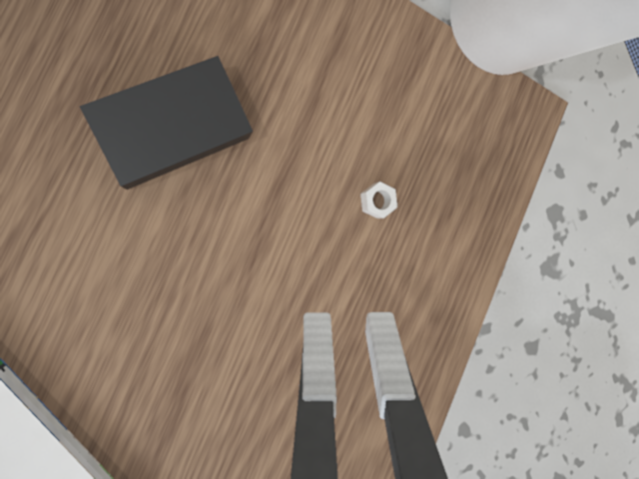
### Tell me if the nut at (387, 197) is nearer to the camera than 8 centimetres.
no

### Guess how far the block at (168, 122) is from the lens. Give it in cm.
~15.2 centimetres

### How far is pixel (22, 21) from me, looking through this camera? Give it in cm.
~15.3 centimetres

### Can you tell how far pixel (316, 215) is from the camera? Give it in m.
~0.182 metres

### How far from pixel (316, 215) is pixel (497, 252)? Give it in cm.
~8.8 centimetres

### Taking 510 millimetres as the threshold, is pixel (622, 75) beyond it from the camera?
no

